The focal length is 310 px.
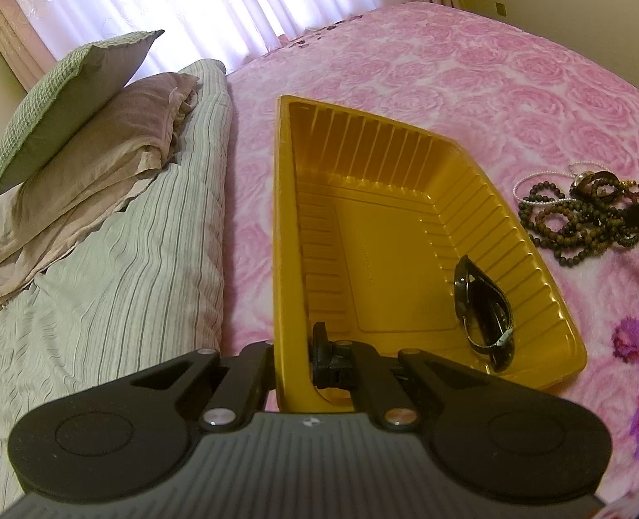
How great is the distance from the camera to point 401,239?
26.3 centimetres

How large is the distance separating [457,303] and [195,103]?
0.712 m

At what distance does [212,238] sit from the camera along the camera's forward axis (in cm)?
35.2

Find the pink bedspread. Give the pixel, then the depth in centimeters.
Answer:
[464,73], 46.7 centimeters

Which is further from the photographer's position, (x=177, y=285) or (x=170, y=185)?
(x=170, y=185)

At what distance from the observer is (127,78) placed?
18.58 inches

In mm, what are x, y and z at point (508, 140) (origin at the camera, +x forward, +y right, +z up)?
(328, 249, 154)

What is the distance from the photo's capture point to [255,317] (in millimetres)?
318

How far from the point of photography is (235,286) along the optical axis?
1.166 ft

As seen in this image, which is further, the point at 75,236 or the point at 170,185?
the point at 75,236

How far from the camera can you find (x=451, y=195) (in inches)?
11.30

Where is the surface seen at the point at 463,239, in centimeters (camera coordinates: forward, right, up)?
(26.5, 13.3, 1.8)

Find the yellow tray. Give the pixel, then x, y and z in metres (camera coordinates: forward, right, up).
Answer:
(286,239), at (0.144, -0.016, 0.009)

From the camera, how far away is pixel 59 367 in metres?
0.217

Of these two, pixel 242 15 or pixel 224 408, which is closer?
pixel 224 408

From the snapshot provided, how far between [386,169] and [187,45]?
5.594ft

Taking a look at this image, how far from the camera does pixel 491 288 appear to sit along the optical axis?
7.78 inches

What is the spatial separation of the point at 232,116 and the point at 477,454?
0.824 meters

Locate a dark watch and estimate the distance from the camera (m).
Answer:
[483,312], 0.203 m

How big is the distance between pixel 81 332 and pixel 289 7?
1.791 metres
